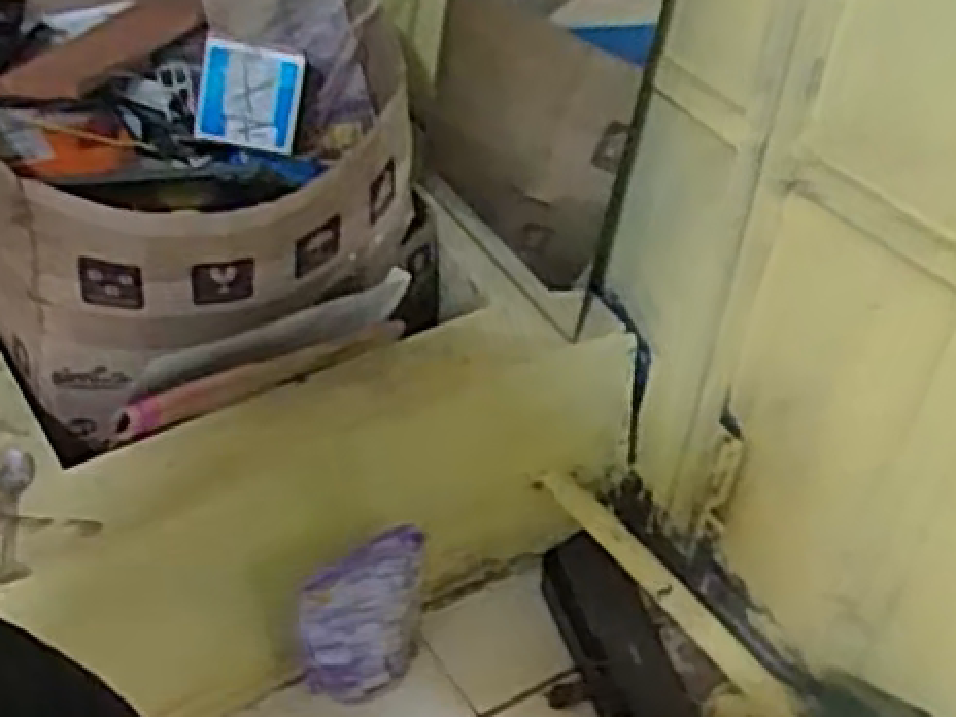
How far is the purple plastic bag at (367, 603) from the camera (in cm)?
124.6
